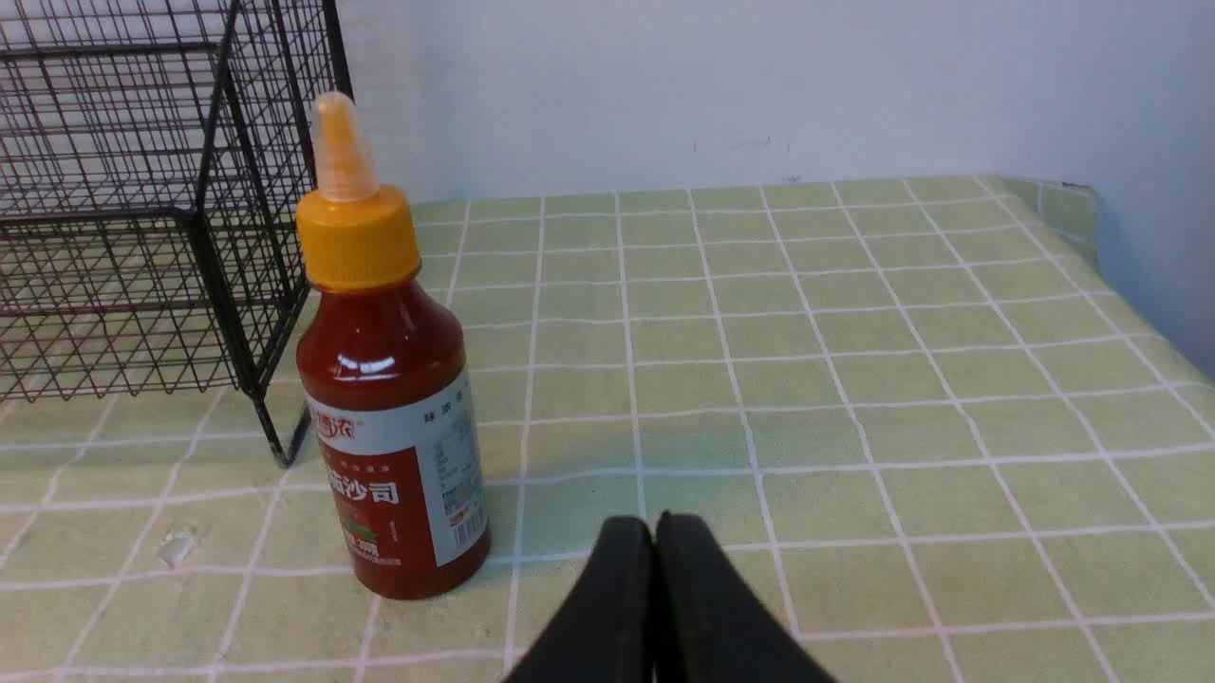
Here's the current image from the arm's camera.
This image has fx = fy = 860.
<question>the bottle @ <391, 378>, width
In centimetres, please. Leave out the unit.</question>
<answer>5.1</answer>
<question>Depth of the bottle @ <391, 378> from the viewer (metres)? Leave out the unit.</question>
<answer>0.257</answer>
